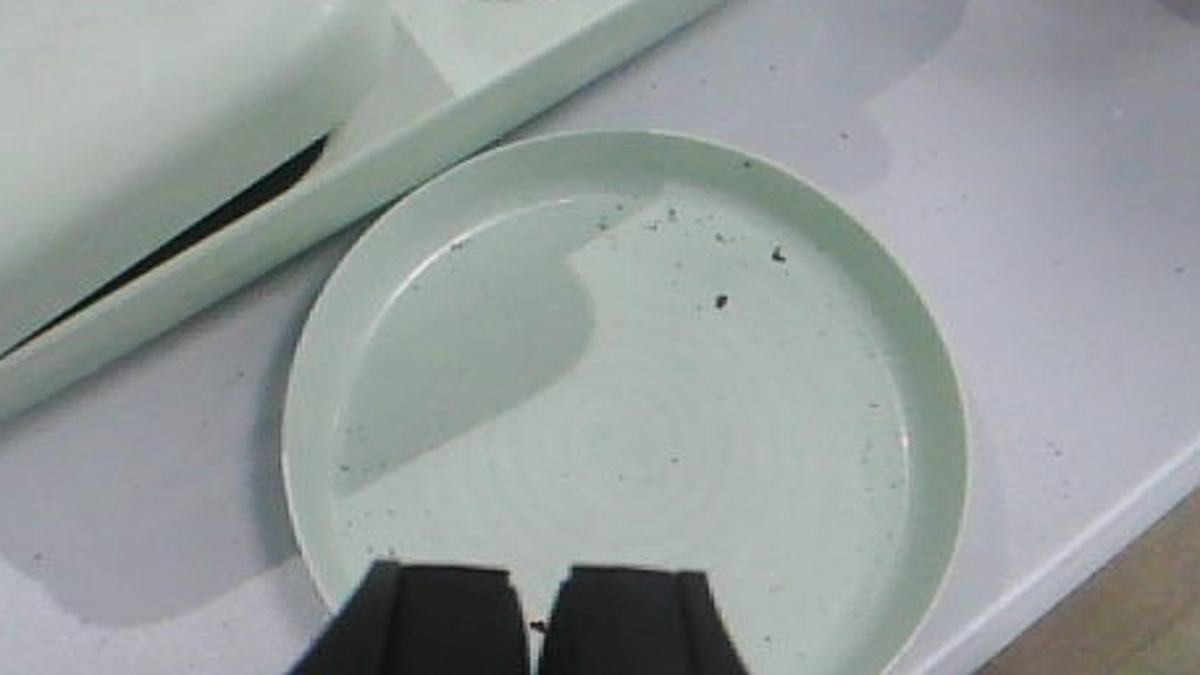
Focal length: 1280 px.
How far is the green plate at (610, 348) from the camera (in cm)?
34.7
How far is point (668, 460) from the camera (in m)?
0.359
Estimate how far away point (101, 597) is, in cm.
34.9
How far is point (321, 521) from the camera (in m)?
0.345
